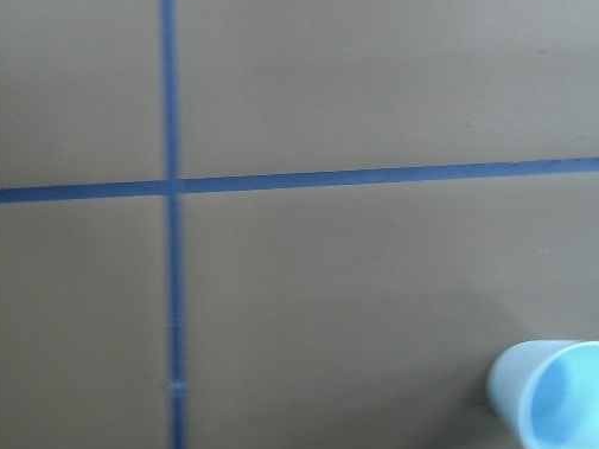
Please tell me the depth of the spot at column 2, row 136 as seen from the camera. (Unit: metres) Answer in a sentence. The distance from the camera to the spot at column 2, row 136 is 0.349 m.
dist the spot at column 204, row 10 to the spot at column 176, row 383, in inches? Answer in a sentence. From the spot at column 204, row 10 to the spot at column 176, row 383 it is 9.3 in.
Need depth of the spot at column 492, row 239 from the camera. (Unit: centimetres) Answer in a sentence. The distance between the lens and the spot at column 492, row 239 is 35.4 cm.
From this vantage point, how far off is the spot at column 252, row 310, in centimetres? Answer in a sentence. The distance between the lens and the spot at column 252, row 310 is 34.3 cm.
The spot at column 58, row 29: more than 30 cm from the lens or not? yes
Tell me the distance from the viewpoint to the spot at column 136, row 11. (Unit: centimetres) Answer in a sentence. In this image, the depth of the spot at column 136, row 11 is roughly 36.1 cm.
